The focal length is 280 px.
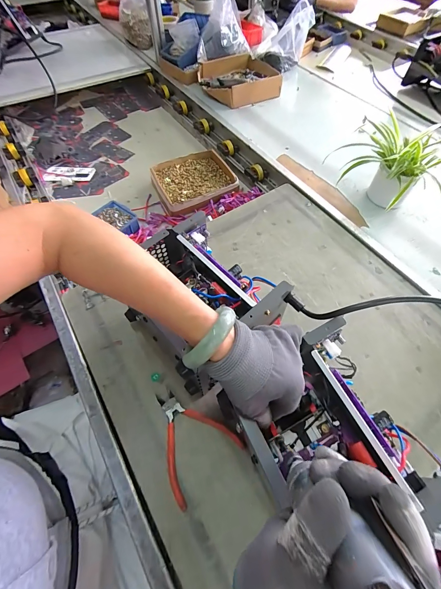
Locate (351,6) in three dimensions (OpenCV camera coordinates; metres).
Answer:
(0.719, -1.594, 1.357)

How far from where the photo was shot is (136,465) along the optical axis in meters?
0.442

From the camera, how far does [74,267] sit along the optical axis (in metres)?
0.277

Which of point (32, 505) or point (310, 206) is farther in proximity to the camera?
point (310, 206)

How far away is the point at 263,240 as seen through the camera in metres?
0.641

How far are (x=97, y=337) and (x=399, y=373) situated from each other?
1.755 ft

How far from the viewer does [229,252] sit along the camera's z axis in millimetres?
626

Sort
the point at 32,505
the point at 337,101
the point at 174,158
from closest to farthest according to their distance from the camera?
the point at 32,505, the point at 174,158, the point at 337,101

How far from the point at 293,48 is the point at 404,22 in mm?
732

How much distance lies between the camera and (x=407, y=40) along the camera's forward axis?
125.1 centimetres

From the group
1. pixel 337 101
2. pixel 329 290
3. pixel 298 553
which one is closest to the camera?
pixel 298 553

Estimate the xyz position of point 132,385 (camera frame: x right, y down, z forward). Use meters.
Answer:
(-0.144, 0.141, 0.497)

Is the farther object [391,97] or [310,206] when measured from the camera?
[391,97]

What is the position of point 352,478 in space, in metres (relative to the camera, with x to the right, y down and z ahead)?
(0.090, 0.122, 0.205)

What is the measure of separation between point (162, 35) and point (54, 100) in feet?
1.554

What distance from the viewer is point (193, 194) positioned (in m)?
0.775

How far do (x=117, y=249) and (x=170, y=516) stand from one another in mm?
365

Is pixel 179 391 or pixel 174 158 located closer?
pixel 179 391

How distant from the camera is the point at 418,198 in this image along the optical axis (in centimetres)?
65.8

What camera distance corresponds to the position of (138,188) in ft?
2.744

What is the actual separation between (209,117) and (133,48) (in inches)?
27.93

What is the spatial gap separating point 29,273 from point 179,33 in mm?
1230

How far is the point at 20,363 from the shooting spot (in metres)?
0.937
